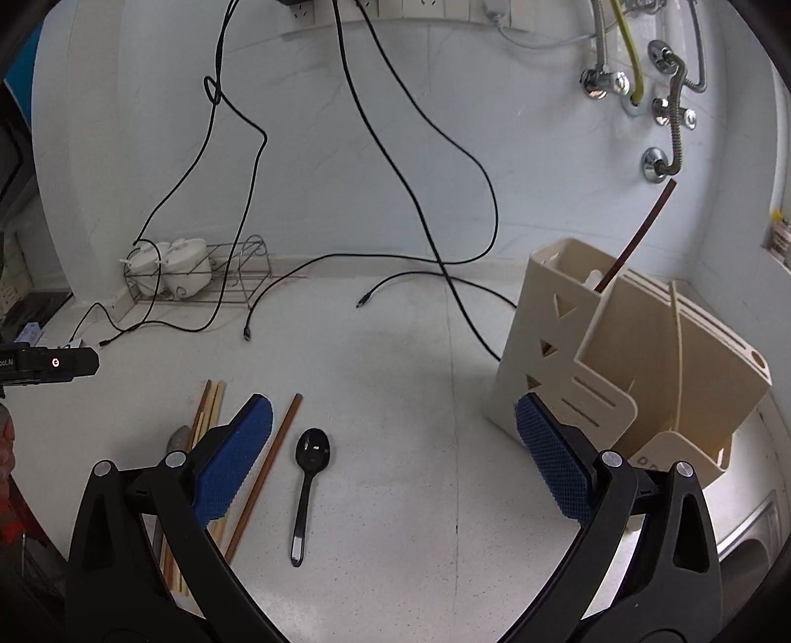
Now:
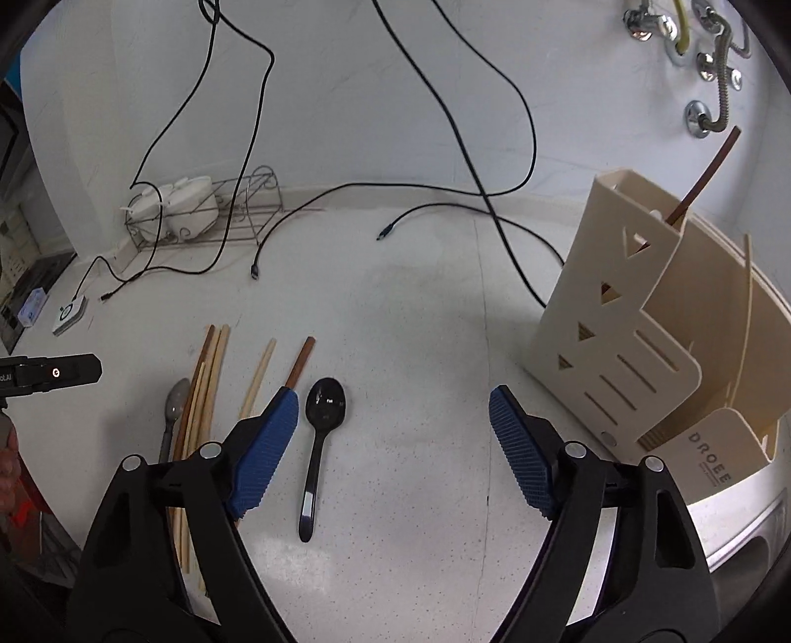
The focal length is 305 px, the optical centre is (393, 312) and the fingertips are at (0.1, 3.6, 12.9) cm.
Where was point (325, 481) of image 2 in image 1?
[313, 515]
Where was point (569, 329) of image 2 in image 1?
[520, 380]
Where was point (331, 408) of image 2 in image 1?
[317, 454]
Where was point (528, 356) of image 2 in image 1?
[488, 405]
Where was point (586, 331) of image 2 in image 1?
[533, 381]
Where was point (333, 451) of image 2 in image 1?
[319, 490]
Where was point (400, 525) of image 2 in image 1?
[380, 550]
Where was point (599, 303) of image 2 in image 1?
[540, 357]
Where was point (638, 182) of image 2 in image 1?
[579, 247]
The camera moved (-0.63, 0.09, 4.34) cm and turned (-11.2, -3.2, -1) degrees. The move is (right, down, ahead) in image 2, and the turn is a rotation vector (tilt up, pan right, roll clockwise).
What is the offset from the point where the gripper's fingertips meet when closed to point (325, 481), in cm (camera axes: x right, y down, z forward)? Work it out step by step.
In image 1: (313, 515)
Lens distortion: too large to triangulate
Depth by eye ≈ 18.8 cm
Right of the camera ≈ -4.8 cm
Down from the camera ≈ 12.0 cm
From the fingertips = (right, down, depth) - fingertips = (-4.8, 12.0, 18.8) - (0.1, 3.6, 12.9) = (-4.9, 8.4, 5.9) cm
Between the fingers? no
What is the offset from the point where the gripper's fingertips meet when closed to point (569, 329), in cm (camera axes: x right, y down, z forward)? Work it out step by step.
In image 1: (520, 380)
Lens distortion: too large to triangulate
Depth by eye ≈ 18.0 cm
Right of the camera ≈ 11.9 cm
Down from the camera ≈ 1.2 cm
From the fingertips = (right, down, depth) - fingertips = (11.9, 1.2, 18.0) - (0.1, 3.6, 12.9) = (11.8, -2.4, 5.1) cm
Between the fingers? no
